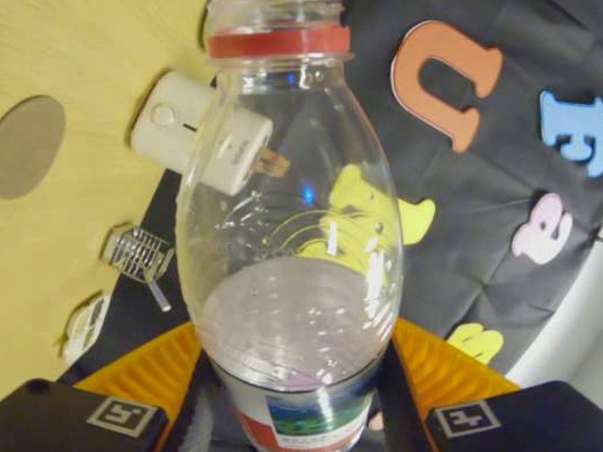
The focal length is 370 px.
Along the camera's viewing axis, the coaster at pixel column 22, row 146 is 26.7 cm out.
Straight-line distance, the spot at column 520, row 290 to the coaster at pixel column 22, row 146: 135.7 cm.
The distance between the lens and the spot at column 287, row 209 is 7.9 cm.
